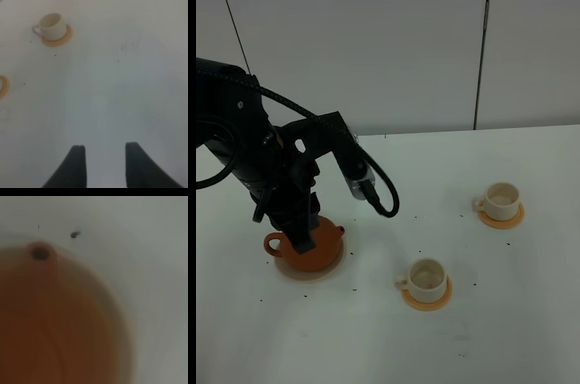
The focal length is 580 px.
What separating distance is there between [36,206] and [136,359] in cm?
8.1

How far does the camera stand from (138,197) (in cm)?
24.7

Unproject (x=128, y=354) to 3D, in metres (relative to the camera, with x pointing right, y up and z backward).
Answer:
(0.015, -0.029, -0.261)

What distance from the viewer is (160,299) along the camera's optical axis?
25.4cm

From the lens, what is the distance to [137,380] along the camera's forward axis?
10.37 inches

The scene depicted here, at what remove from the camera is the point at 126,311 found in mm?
259

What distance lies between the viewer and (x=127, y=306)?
0.846ft

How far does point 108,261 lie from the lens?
0.832 ft

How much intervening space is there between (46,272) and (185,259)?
0.060 m

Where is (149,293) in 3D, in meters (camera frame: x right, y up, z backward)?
(0.024, -0.002, -0.254)

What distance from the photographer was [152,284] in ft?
0.832

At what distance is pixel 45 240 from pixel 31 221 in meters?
0.010

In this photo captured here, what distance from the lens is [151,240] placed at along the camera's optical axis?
0.250 metres

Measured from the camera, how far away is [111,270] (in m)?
0.254

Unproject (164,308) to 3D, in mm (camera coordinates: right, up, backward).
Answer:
(31, -8, -255)
